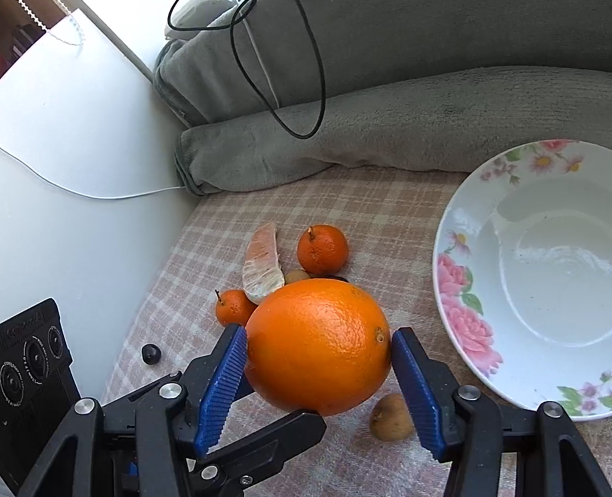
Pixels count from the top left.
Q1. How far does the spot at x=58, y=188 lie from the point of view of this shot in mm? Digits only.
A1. 313

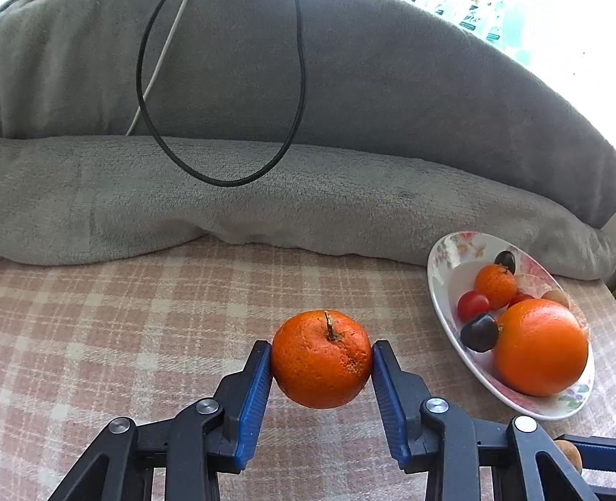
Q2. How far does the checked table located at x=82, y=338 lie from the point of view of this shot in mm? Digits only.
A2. 138

